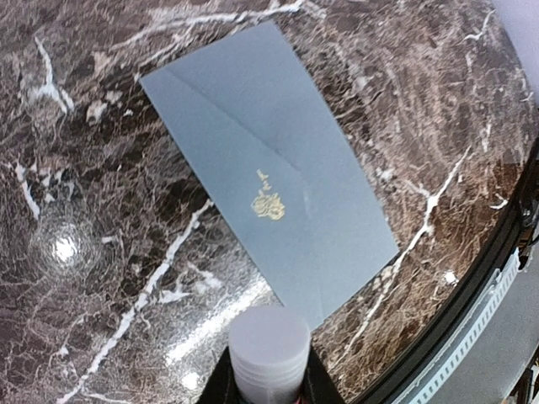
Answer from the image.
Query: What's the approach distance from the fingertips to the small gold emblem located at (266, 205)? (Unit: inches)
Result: approx. 4.5 in
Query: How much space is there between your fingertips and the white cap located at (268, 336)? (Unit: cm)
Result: approx. 3.8 cm
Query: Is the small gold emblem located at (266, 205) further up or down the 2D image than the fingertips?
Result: up
